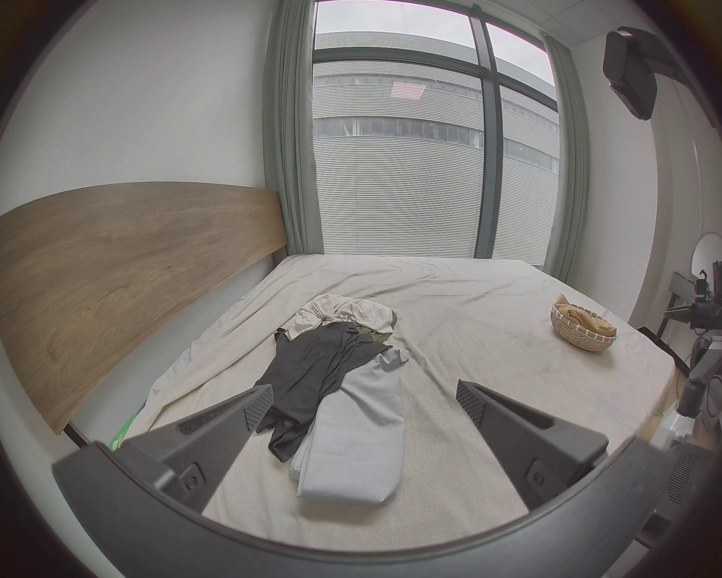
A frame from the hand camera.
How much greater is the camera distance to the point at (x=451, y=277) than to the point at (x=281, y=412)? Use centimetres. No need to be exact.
70

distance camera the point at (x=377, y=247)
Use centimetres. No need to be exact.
150

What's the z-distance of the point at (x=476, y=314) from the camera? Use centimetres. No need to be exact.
65

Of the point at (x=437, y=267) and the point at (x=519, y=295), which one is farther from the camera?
point at (x=437, y=267)

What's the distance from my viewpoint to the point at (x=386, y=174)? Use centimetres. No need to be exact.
131

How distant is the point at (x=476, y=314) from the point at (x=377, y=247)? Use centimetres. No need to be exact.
99

